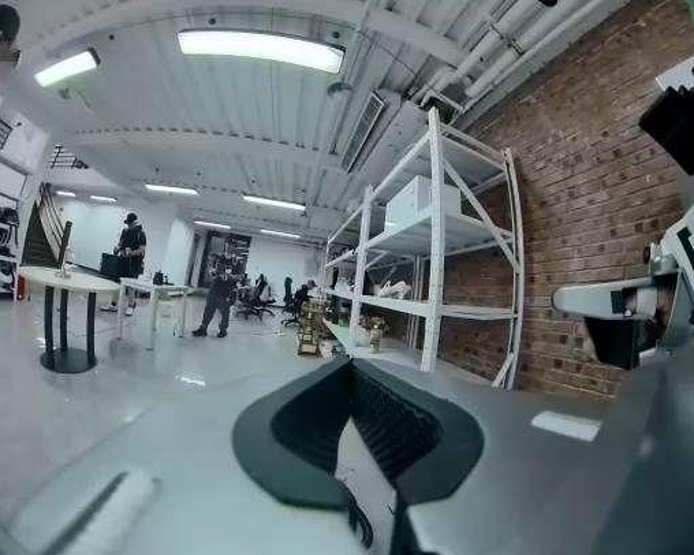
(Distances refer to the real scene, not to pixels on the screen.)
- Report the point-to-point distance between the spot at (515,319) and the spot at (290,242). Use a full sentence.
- The Euclidean distance from the spot at (515,319) to the spot at (290,242) measures 17.5 feet.
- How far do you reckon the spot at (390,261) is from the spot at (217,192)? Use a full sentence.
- The spot at (390,261) and the spot at (217,192) are 13.9 feet apart.
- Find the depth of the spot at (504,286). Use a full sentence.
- The distance between the lens and the spot at (504,286) is 3.5 feet.
